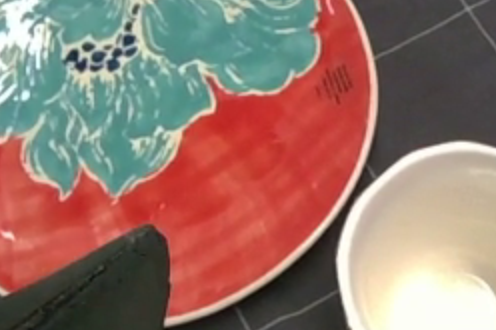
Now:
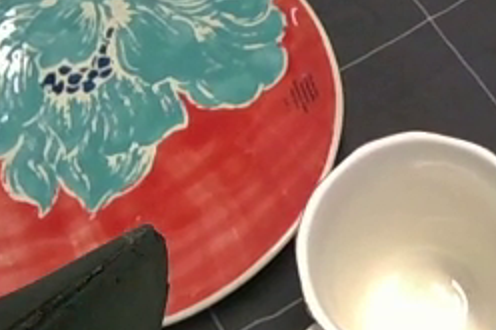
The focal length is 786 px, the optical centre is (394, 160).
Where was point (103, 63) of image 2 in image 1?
[127, 41]
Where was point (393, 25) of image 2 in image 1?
[429, 14]
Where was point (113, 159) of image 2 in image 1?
[136, 142]
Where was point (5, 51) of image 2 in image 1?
[26, 24]
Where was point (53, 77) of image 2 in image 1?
[76, 53]
